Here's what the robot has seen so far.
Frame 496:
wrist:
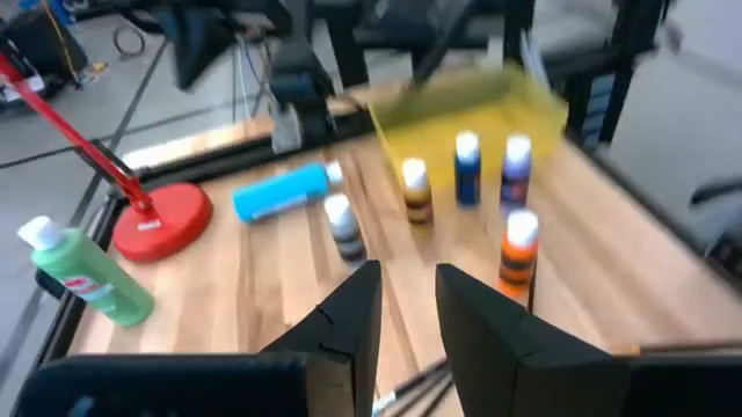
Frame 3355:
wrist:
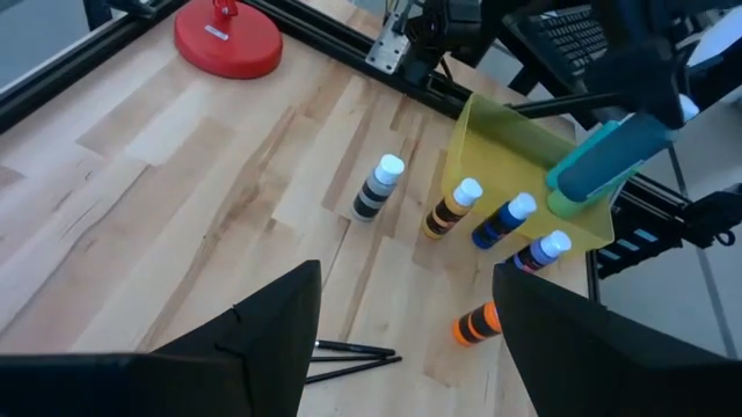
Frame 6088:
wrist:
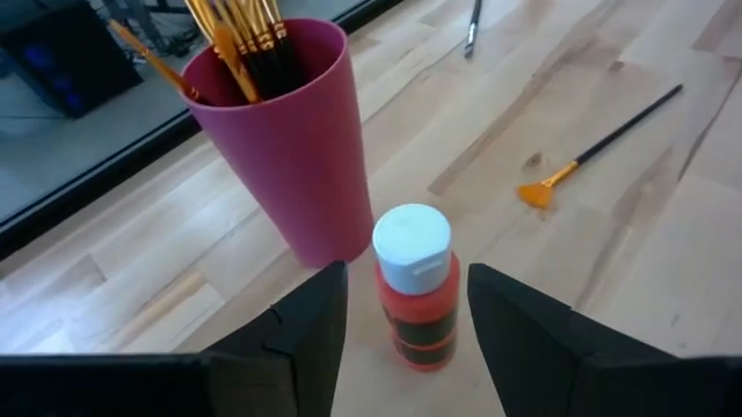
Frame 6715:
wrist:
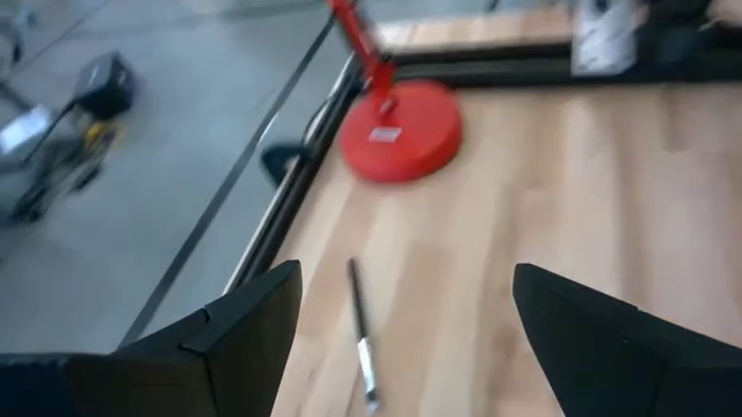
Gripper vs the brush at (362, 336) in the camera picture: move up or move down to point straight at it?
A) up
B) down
B)
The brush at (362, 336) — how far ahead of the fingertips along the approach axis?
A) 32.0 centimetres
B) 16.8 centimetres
B)
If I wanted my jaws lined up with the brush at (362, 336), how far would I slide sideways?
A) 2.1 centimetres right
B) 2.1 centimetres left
B)
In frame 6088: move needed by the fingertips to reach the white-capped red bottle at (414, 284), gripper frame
0.4 centimetres right, then 1.2 centimetres down, then 1.7 centimetres forward.
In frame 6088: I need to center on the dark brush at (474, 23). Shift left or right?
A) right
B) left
A)
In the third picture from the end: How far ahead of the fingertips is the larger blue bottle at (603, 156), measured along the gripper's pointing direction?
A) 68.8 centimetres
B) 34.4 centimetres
B)
